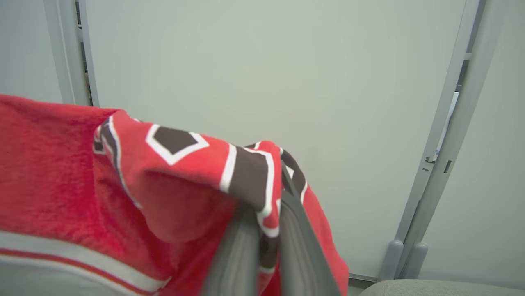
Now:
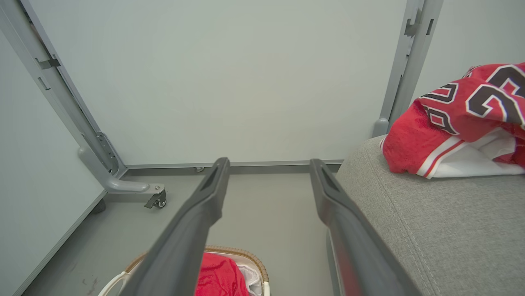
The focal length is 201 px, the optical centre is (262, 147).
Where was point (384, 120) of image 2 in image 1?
[400, 242]
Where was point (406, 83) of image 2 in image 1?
[423, 211]
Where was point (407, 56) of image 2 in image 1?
[424, 186]
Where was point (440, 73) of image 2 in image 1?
[457, 208]
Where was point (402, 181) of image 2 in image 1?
out of view
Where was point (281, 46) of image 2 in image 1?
[304, 157]
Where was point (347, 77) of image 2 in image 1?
[364, 196]
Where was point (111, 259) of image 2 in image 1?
out of view
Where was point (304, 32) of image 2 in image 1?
[327, 150]
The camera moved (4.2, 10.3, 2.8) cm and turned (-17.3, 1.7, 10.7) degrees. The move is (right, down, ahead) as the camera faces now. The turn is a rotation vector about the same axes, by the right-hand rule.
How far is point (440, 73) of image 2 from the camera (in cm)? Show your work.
In image 1: (457, 208)
Lens distortion: too large to triangulate
Estimated depth: about 52.7 cm
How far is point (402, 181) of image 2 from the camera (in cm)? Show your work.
In image 1: out of view, so can't triangulate
Estimated depth: about 27.1 cm
